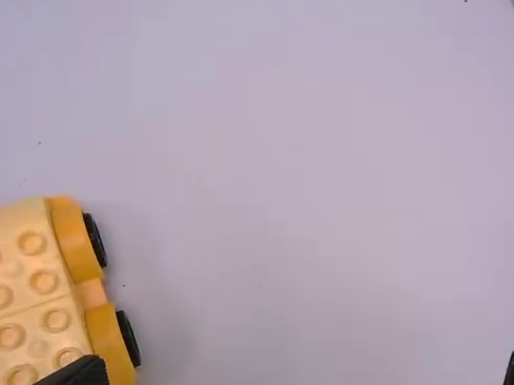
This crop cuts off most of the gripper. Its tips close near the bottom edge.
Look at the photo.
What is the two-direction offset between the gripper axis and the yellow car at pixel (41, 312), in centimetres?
In the gripper frame, pointing the fingers straight at the yellow car at pixel (41, 312) calls for a shift of 10.1 cm left and 2.5 cm down.
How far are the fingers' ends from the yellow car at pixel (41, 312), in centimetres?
From the fingertips, the distance to the yellow car at pixel (41, 312) comes to 11.7 cm.
